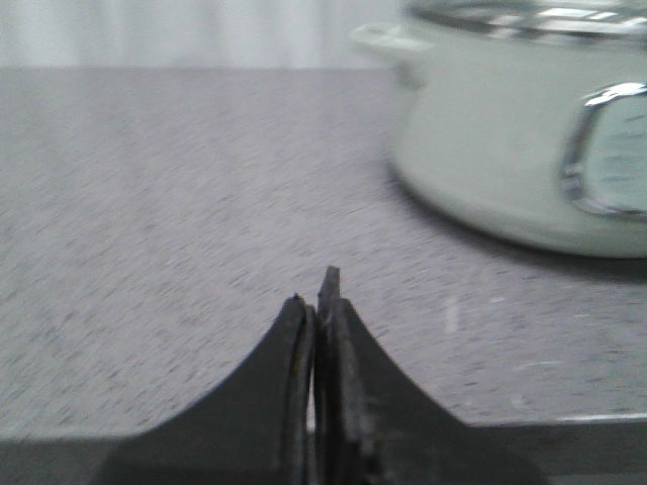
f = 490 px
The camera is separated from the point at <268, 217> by 35.7 centimeters.
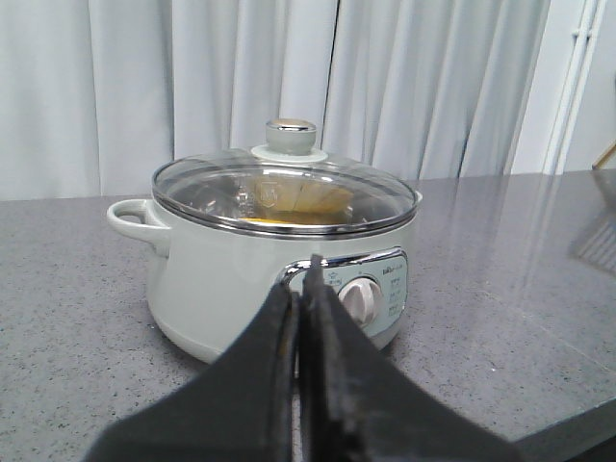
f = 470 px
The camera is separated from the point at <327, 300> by 11.1 centimeters.
